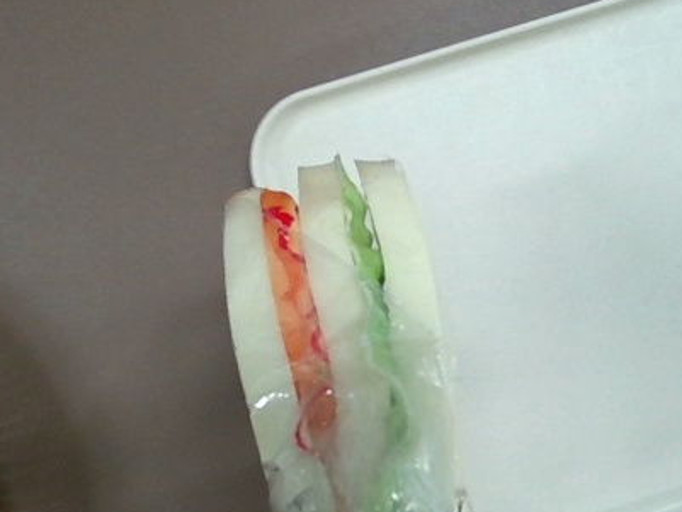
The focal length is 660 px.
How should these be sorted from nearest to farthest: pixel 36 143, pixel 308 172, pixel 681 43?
pixel 308 172 < pixel 681 43 < pixel 36 143

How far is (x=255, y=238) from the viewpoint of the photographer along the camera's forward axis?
0.563 feet

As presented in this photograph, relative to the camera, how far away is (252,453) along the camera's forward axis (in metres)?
0.336

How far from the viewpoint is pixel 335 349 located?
0.149 metres

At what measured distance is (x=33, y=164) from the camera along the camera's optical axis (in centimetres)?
33.5

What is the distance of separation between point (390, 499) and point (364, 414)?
19mm

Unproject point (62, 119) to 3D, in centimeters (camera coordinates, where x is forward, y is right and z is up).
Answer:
(33.2, -12.9, 6.3)

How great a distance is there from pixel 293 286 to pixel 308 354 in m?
0.019

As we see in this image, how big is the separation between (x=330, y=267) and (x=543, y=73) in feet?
0.662

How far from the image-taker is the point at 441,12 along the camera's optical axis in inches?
12.43

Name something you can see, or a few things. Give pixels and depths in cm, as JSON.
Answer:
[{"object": "tray", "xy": [677, 225], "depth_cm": 31.2}, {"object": "sandwich", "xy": [341, 397], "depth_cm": 14.3}]

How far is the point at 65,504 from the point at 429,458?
275 millimetres

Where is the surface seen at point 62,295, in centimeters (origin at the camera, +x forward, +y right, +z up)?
(33.7, -13.3, -2.0)

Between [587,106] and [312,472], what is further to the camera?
[587,106]

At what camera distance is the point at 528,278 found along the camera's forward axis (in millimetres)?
318

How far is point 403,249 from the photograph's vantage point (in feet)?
0.536

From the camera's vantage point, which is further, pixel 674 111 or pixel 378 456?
pixel 674 111

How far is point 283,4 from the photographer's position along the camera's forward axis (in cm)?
32.1
